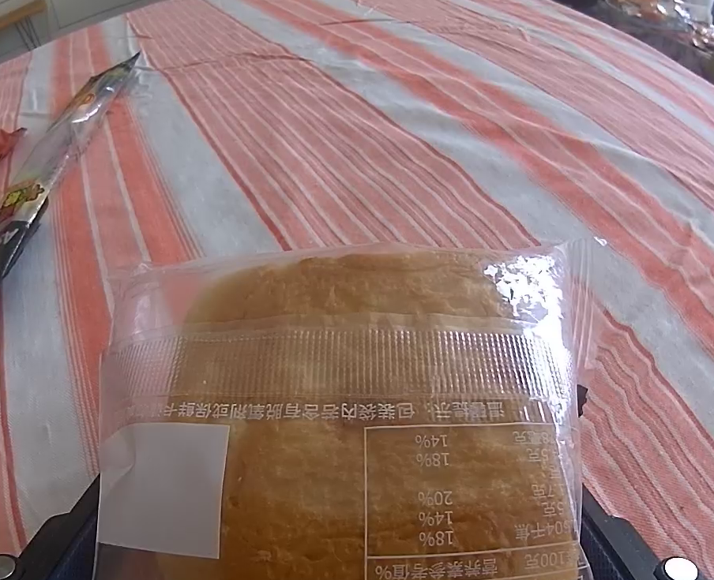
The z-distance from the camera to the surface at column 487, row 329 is 0.09 m.
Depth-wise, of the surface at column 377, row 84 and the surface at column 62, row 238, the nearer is the surface at column 62, row 238.
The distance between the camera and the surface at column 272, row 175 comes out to 0.20 m.
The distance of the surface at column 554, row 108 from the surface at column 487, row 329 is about 0.21 m.
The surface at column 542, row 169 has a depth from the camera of 0.20 m.
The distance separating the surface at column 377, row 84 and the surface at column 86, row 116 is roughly 0.16 m.
